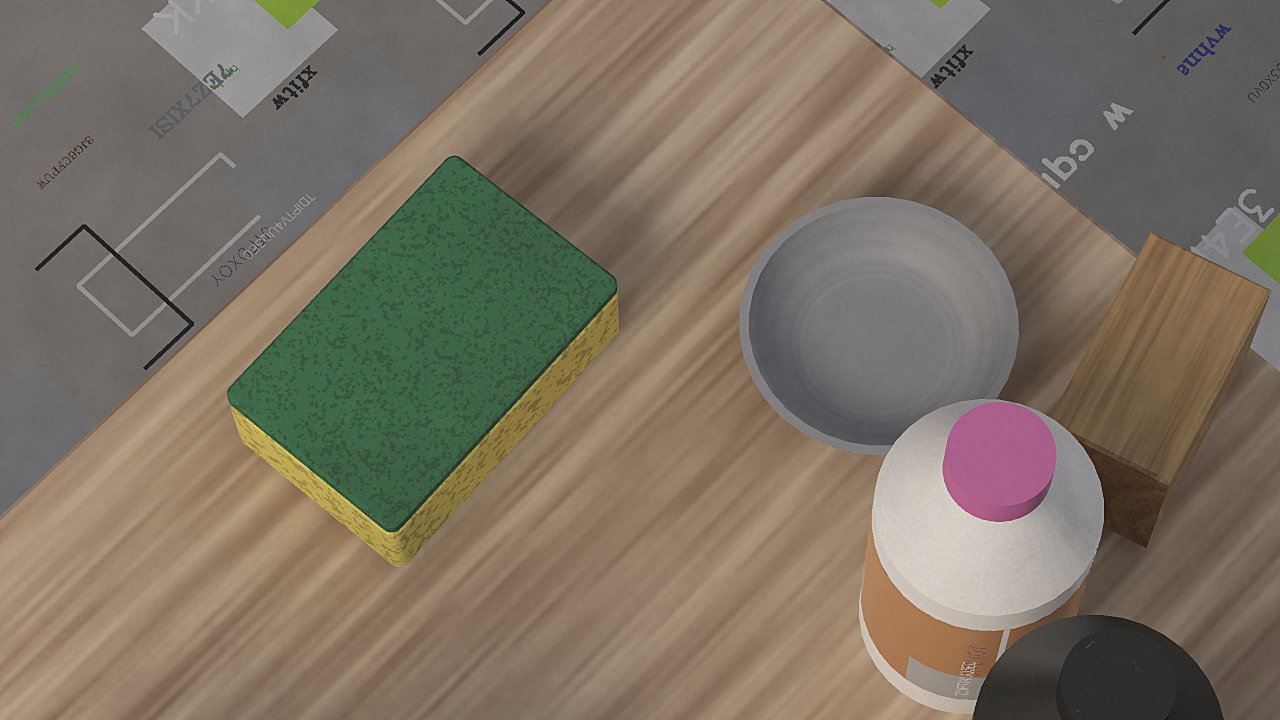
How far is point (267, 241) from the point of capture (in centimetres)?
202.2

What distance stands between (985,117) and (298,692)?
3.300 ft

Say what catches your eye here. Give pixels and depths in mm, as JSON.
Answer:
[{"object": "sponge", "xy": [425, 360], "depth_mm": 1113}, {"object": "bowl", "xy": [875, 321], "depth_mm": 1153}]

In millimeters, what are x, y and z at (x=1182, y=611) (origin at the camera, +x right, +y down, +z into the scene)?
(165, 77, 1121)

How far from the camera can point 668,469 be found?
3.740ft

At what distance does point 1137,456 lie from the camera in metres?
1.078

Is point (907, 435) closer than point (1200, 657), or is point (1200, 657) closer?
point (907, 435)

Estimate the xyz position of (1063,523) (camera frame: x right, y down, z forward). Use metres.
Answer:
(0.117, 0.045, 1.014)

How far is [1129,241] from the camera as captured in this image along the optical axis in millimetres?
2017

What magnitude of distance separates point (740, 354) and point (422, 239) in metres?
0.108

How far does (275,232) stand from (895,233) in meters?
0.913

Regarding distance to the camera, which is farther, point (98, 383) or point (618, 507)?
point (98, 383)

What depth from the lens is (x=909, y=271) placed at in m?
1.158

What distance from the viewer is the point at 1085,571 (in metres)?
1.029

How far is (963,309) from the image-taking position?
3.779ft

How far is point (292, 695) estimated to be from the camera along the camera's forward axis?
111.4 centimetres

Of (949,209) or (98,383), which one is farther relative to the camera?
(98,383)

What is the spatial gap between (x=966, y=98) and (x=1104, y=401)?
3.216 ft
